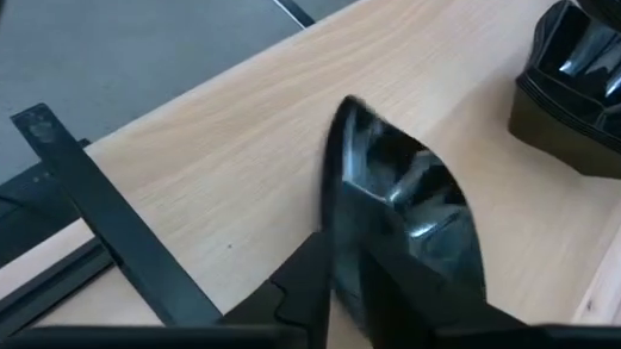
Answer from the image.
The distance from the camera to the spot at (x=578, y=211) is 20.3 centimetres.
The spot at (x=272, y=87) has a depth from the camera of 19.3 centimetres.
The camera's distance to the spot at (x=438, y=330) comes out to 5.7 centimetres.
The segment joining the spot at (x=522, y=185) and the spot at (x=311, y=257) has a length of 16.2 centimetres.
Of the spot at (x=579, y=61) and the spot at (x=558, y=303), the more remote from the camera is the spot at (x=579, y=61).
